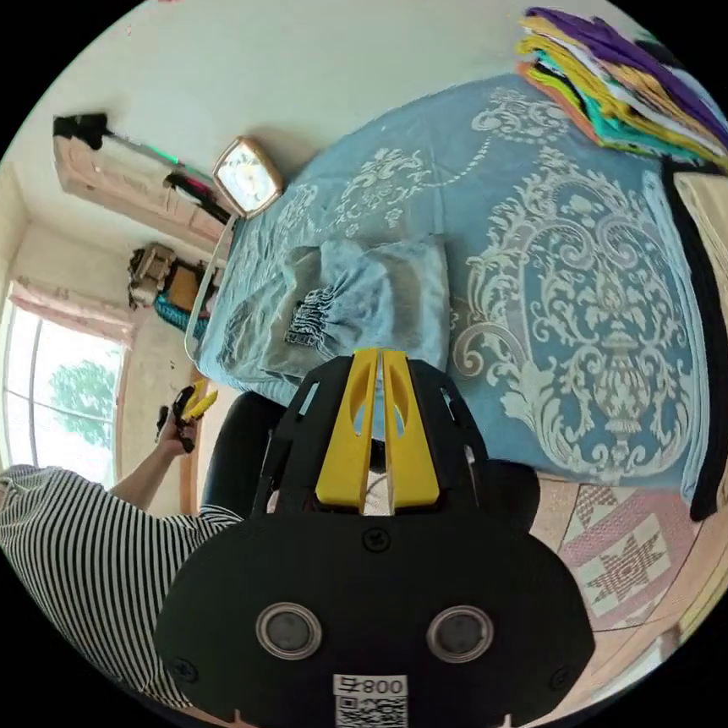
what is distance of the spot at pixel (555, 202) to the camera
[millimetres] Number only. 246
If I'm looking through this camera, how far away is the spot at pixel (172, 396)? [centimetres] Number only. 270.1
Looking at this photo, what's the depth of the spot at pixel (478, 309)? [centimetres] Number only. 30.9
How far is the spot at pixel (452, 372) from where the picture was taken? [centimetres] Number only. 31.4
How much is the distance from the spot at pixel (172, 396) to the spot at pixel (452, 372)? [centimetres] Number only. 372.9
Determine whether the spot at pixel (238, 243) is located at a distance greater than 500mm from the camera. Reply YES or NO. YES.
